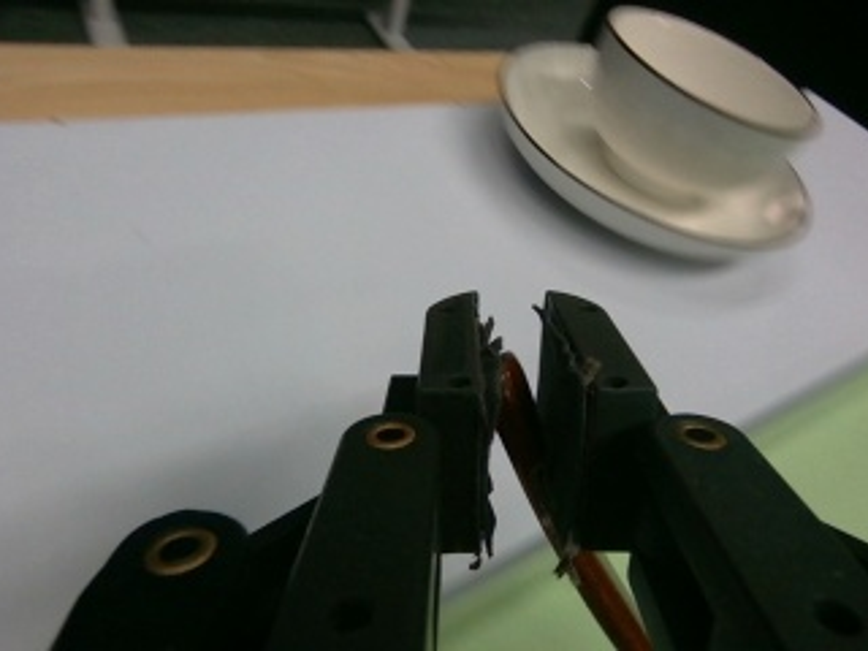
### In this picture, how far from the camera is the cup?
0.256 m

### What's the spatial distance between the cup seen at [706, 117] and the saucer seen at [750, 221]?
0.081 m

### gripper aperture needed for the cup?
0.099 m

